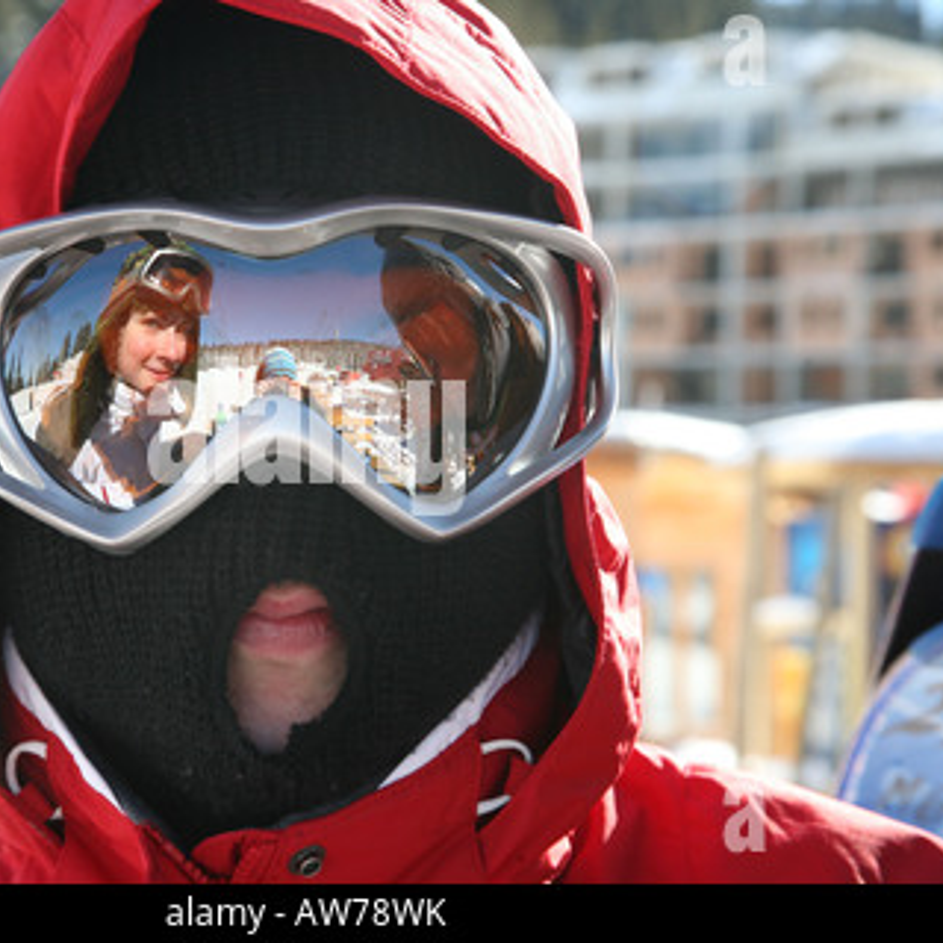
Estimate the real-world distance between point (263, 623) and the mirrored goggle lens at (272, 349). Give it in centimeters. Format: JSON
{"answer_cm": 7.6}
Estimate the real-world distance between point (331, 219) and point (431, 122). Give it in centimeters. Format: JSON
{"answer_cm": 5.6}
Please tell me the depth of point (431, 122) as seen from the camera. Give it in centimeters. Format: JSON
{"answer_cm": 60.8}
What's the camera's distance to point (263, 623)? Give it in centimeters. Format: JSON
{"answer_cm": 59.3}
